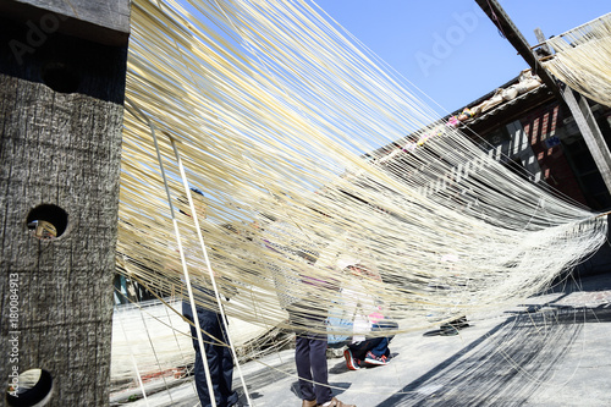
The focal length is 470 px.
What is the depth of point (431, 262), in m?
4.59
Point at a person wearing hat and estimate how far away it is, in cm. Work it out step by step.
Position in the image: (364, 318)
Edge pixels: (354, 258), (372, 364)
Span in the image = sqrt((372 - 354)^2 + (364 - 258)^2) = 108 px
Actual span: about 100.0 cm
Depth = focal length * actual span / span in the image = 470 * 100.0 / 108 = 435.2 cm
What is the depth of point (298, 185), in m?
3.77
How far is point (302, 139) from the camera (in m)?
3.71
